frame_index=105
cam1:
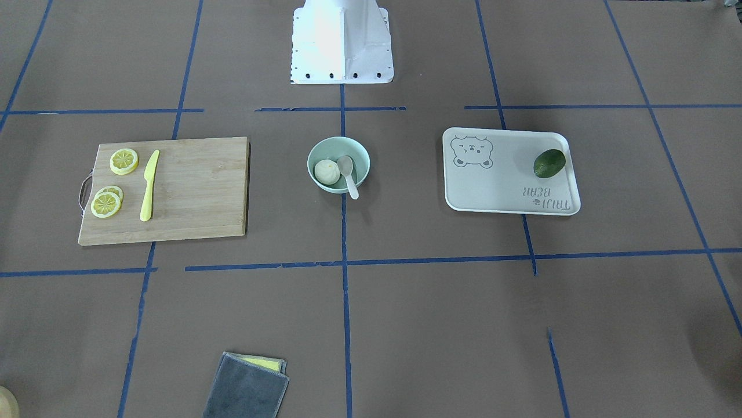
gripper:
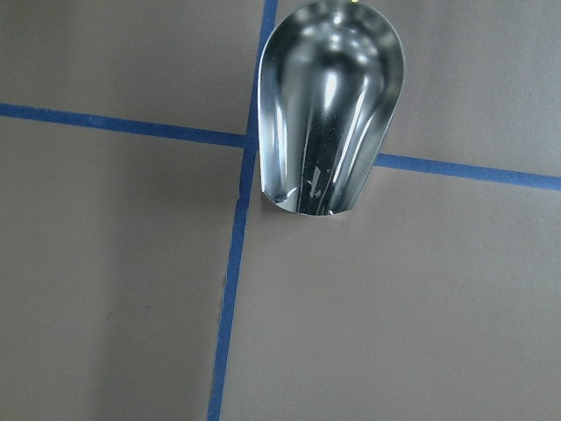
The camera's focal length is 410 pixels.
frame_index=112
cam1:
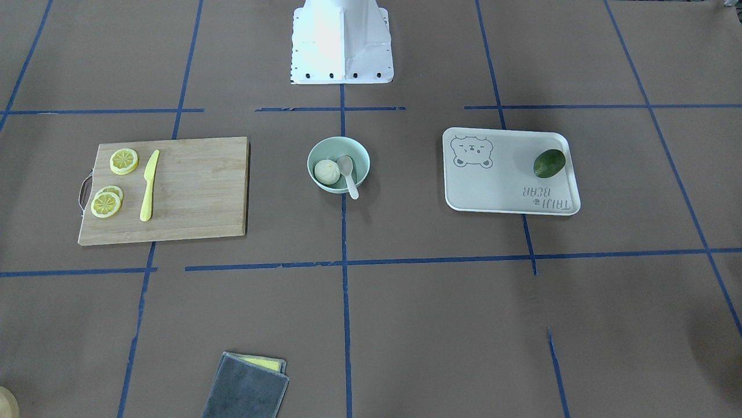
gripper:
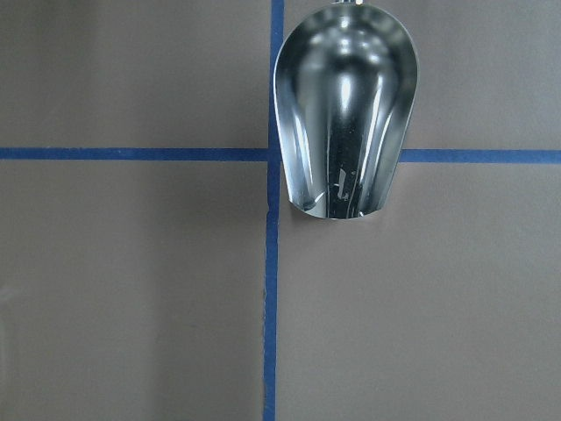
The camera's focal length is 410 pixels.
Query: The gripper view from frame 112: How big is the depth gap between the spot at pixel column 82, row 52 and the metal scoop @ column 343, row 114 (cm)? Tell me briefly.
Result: 4.7 cm more distance.
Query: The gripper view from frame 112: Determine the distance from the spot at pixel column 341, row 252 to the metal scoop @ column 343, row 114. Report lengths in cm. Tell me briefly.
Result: About 10.6 cm apart.
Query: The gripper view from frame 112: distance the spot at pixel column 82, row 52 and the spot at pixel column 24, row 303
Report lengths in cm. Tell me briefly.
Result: Approximately 21.7 cm.
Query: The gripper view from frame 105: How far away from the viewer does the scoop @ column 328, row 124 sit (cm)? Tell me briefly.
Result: Estimated at 28.6 cm.
